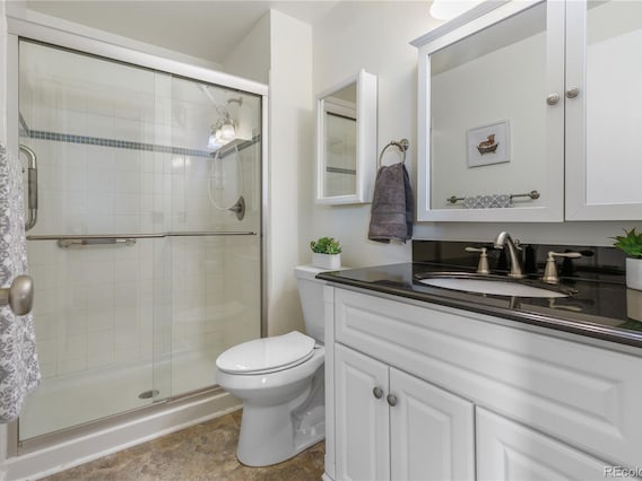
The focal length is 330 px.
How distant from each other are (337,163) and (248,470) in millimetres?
1535

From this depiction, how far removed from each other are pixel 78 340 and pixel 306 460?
4.89ft

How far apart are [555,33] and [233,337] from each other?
215 centimetres

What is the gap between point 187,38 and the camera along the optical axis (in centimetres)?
233

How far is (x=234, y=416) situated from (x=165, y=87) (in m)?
1.88

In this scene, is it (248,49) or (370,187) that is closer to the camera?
(370,187)

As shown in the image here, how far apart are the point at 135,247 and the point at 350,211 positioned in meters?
1.32

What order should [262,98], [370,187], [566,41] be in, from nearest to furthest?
[566,41] < [370,187] < [262,98]

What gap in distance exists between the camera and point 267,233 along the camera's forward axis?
2.05m

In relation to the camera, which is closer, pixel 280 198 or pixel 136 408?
pixel 136 408

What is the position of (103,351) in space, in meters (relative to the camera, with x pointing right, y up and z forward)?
(-1.34, -0.68, 2.01)

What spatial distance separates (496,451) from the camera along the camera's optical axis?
757 mm

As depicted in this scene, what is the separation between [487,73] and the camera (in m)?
1.27

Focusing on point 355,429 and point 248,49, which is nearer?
point 355,429

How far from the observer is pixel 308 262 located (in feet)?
7.14

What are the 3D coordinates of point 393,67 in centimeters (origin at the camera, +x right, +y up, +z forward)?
(35, 85, 163)

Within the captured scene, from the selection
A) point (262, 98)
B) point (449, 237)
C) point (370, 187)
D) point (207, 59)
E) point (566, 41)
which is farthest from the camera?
point (207, 59)

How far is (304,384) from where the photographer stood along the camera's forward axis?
148cm

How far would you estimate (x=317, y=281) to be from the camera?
166 centimetres

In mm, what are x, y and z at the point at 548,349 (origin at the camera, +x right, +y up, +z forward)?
(456, -219, 675)

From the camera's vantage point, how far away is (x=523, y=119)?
3.83 ft

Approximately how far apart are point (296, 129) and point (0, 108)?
4.62 feet

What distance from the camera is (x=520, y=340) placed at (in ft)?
2.35
